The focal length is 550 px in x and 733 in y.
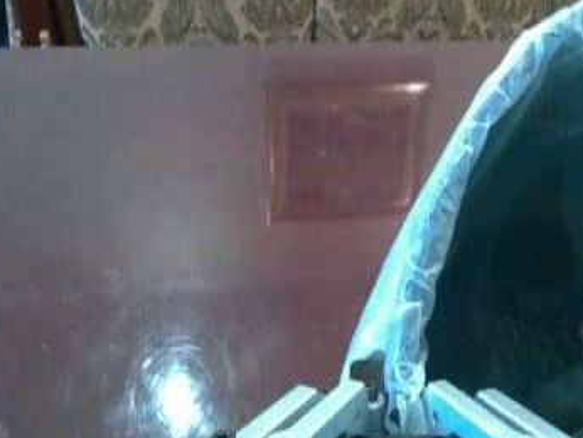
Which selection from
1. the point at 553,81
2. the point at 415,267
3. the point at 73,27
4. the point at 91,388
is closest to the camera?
the point at 415,267

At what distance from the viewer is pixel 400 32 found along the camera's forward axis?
1268mm

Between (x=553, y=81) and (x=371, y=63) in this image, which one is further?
(x=371, y=63)

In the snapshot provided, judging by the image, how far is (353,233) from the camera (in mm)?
644

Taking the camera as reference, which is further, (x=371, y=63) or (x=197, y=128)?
(x=371, y=63)

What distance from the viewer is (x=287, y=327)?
0.56 meters

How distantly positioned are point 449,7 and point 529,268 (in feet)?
3.48

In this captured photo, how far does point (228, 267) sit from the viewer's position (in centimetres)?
61.5

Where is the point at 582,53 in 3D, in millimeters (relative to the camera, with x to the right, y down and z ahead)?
(115, -49, 202)

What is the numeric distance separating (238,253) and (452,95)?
0.40 m

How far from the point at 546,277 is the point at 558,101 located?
9.7 cm

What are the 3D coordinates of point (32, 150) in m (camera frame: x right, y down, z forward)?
(-0.324, -0.066, 0.735)

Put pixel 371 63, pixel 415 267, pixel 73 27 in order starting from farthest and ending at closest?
pixel 73 27, pixel 371 63, pixel 415 267

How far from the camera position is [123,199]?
0.68 metres

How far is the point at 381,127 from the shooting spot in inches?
30.32

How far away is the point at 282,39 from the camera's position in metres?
1.23

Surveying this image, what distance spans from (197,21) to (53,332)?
0.79 m

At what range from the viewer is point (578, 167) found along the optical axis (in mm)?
253

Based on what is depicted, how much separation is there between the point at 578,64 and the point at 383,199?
473mm

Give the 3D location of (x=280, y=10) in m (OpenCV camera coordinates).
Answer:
(-0.021, -0.354, 1.237)

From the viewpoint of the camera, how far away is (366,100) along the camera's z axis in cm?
80.9

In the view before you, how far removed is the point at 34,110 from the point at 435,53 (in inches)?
23.98

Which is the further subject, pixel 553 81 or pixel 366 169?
pixel 366 169
